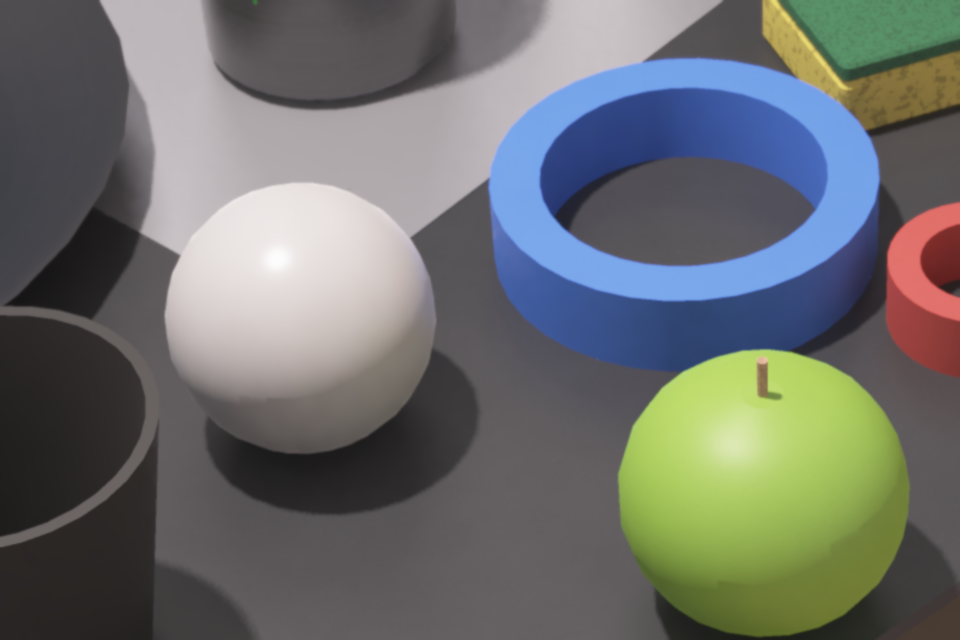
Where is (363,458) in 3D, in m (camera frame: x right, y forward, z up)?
(-0.029, 0.764, -0.035)

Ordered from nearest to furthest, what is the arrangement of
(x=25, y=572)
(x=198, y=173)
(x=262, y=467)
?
(x=25, y=572)
(x=262, y=467)
(x=198, y=173)

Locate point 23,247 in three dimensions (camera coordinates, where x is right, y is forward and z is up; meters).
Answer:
(-0.120, 0.804, 0.019)

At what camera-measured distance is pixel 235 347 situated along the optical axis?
0.726 meters

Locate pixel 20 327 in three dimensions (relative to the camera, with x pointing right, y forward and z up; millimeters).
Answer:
(-105, 698, -2)

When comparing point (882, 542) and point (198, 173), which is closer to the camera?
point (882, 542)

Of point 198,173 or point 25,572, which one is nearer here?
point 25,572

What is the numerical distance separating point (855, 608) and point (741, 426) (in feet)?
0.215

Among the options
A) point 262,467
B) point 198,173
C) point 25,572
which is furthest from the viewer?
point 198,173

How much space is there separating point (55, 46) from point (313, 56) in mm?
76

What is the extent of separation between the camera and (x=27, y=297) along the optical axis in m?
0.820

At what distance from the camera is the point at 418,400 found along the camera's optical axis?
779mm

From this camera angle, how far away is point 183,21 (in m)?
0.912

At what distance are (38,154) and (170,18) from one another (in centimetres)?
8.9

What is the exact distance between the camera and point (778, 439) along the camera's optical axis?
673 millimetres

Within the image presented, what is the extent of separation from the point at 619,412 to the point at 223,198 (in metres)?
0.142

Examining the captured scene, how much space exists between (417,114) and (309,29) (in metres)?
0.040

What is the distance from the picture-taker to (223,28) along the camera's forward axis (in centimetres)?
87.1

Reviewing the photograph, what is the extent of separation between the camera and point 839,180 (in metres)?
0.797

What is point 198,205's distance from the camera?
0.845m

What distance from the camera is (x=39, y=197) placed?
82.4cm

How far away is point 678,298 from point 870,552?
110 mm

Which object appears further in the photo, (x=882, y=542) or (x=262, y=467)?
(x=262, y=467)
